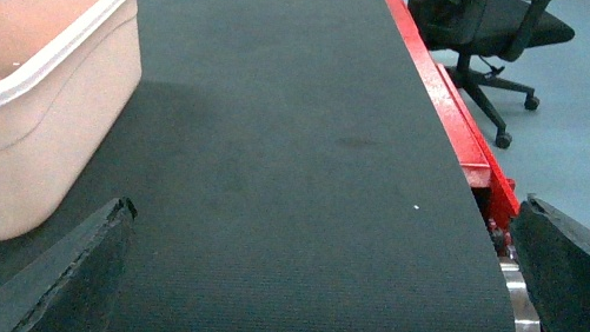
Query: Say how far the tool tip is from the box at x=10, y=107. (Unit: millimetres)
Result: 269 millimetres
